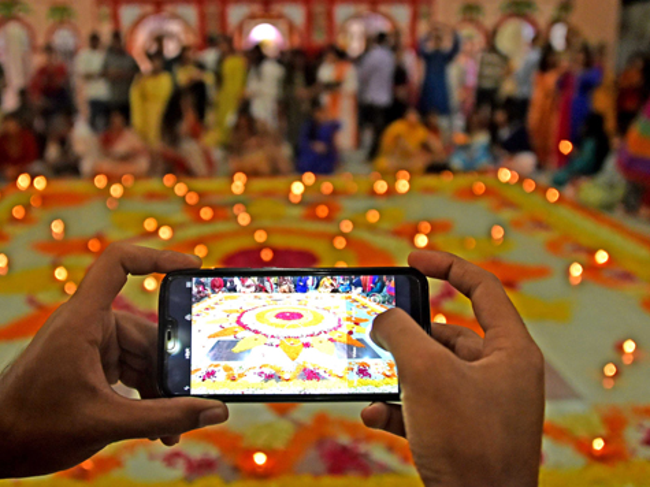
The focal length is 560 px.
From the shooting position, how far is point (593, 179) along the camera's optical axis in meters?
4.80

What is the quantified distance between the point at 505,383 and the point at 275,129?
672cm

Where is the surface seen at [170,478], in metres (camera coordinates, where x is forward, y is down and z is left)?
(1.54, 0.65, 0.43)

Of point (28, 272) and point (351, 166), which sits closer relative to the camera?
point (28, 272)

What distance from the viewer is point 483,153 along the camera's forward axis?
6.15 metres

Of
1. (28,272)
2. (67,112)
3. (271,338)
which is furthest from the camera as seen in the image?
(67,112)

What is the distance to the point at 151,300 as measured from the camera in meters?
2.65

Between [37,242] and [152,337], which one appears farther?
[37,242]

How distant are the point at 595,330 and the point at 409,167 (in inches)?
142

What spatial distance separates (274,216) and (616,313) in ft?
7.21

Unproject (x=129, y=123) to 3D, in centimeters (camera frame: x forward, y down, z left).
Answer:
(667, -144, 236)

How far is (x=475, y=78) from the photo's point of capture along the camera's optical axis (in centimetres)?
869

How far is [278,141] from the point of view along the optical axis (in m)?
5.94

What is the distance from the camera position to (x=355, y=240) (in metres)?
3.47

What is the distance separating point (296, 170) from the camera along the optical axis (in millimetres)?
6132

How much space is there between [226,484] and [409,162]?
480cm

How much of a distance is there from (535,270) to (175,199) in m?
2.75

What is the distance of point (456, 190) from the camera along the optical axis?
4866 mm

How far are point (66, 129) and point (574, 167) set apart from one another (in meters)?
5.73

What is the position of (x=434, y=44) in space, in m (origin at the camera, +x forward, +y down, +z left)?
(7.67, -2.68, -1.47)

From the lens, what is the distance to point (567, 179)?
5588 mm

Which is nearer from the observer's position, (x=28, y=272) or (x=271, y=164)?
(x=28, y=272)

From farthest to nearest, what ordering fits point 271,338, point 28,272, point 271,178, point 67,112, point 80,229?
point 67,112 → point 271,178 → point 80,229 → point 28,272 → point 271,338
